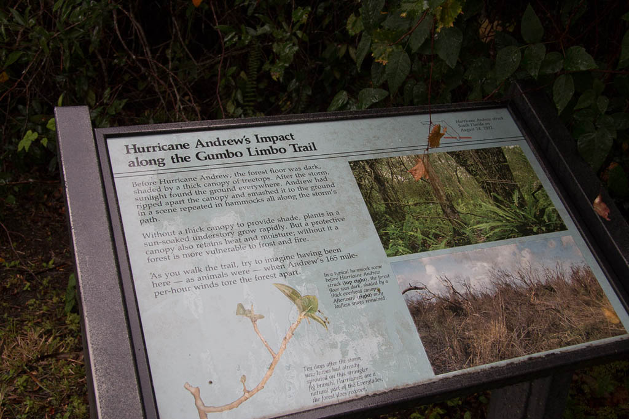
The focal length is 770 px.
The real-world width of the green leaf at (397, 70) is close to 0.05 m.
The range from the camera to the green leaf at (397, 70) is 1.68 m.
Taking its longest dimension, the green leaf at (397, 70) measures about 0.10 m.
